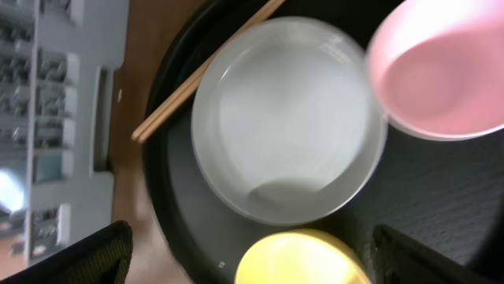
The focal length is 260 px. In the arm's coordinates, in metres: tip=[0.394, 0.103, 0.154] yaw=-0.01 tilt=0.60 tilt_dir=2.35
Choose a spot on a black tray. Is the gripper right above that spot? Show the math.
Black tray: pixel (431, 194)
Going straight down, the gripper lands at: (324, 178)
Offset right in the image ≈ 0.081 m
Offset up in the image ≈ -0.006 m
Image right, in the arm's axes = (cos(yaw), sin(yaw)) = (cos(-0.01), sin(-0.01)) = (1.000, -0.010)
Image up, in the arm's axes = (-sin(yaw), cos(yaw)) = (0.010, 1.000)
Move = offset right × image right + offset up × image up = 0.081 × (1.000, -0.010) + (-0.006) × (0.010, 1.000) = (0.081, -0.007) m
Goal = tip + move = (0.394, 0.103) + (0.081, -0.007) = (0.475, 0.096) m
Length of the move = √(0.081² + (-0.007)²) = 0.081 m
Lined up (within 0.02 m)? 0.081 ≥ 0.02, so no
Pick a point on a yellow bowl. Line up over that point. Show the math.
Yellow bowl: pixel (300, 256)
Going straight down, the gripper lands at: (324, 178)
Offset right in the image ≈ -0.022 m
Offset up in the image ≈ -0.076 m
Image right, in the arm's axes = (cos(yaw), sin(yaw)) = (cos(-0.01), sin(-0.01)) = (1.000, -0.010)
Image up, in the arm's axes = (-sin(yaw), cos(yaw)) = (0.010, 1.000)
Move = offset right × image right + offset up × image up = -0.022 × (1.000, -0.010) + (-0.076) × (0.010, 1.000) = (-0.023, -0.076) m
Goal = tip + move = (0.394, 0.103) + (-0.023, -0.076) = (0.371, 0.027) m
Length of the move = √((-0.023)² + (-0.076)²) = 0.079 m
Lined up before moving (within 0.02 m)? 0.079 ≥ 0.02, so no
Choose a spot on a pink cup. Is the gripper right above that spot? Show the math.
Pink cup: pixel (436, 48)
Going straight down, the gripper lands at: (324, 178)
Offset right in the image ≈ 0.082 m
Offset up in the image ≈ 0.106 m
Image right, in the arm's axes = (cos(yaw), sin(yaw)) = (cos(-0.01), sin(-0.01)) = (1.000, -0.010)
Image up, in the arm's axes = (-sin(yaw), cos(yaw)) = (0.010, 1.000)
Move = offset right × image right + offset up × image up = 0.082 × (1.000, -0.010) + 0.106 × (0.010, 1.000) = (0.083, 0.105) m
Goal = tip + move = (0.394, 0.103) + (0.083, 0.105) = (0.477, 0.208) m
Length of the move = √(0.083² + 0.105²) = 0.134 m
Lined up (within 0.02 m)? 0.134 ≥ 0.02, so no
